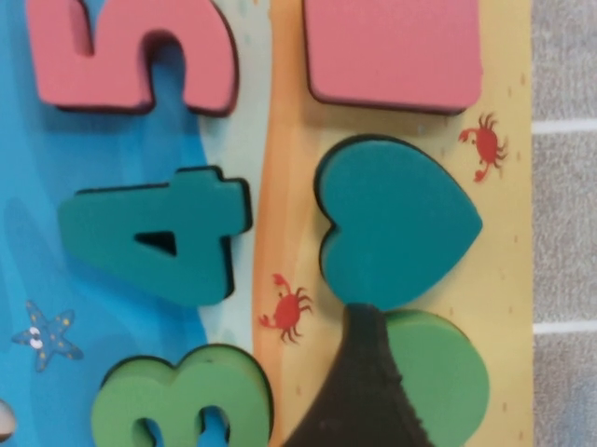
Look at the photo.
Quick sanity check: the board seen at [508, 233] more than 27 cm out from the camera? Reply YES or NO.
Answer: NO.
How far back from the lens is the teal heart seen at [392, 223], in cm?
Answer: 11.8 cm.
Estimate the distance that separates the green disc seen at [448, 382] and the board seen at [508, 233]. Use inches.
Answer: 1.4 in.
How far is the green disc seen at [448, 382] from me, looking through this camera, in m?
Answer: 0.124 m.
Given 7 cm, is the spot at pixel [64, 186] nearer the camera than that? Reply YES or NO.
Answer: NO.
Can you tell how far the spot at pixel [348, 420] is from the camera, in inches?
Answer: 2.7 in.
